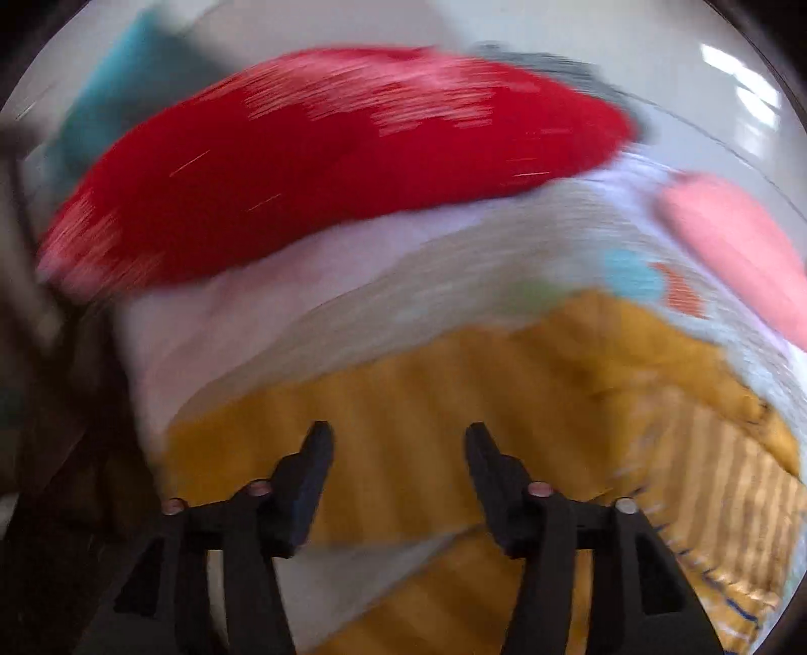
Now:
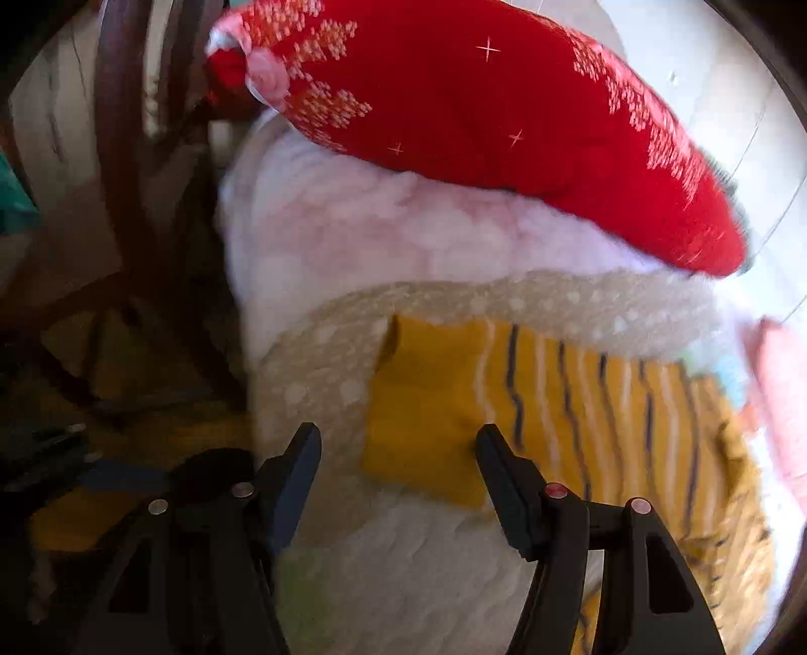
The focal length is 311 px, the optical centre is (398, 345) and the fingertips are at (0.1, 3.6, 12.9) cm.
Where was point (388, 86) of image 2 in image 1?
[163, 232]
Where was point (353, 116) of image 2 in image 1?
[160, 263]
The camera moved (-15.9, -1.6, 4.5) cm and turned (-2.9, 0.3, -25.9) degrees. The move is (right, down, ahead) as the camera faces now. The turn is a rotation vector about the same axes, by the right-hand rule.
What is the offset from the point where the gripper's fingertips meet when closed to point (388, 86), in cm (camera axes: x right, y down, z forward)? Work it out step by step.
In image 1: (163, 232)
Lens distortion: too large to triangulate
Depth by eye ~ 18.7 cm
Right of the camera ~ -0.9 cm
Down from the camera ~ -21.2 cm
Offset = (right, down, depth) - fingertips = (-0.9, -21.2, 18.7) - (0.1, 3.6, 12.9) = (-1.0, -24.8, 5.8) cm
Between the fingers? no
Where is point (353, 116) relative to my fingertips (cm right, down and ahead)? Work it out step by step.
In image 1: (160, 263)
Lens distortion: too large to triangulate
Depth by eye ~ 21.3 cm
Right of the camera ~ -3.9 cm
Down from the camera ~ -19.9 cm
Offset = (right, down, depth) - fingertips = (-3.9, -19.9, 21.3) - (0.1, 3.6, 12.9) = (-4.0, -23.5, 8.4) cm
Between the fingers? no
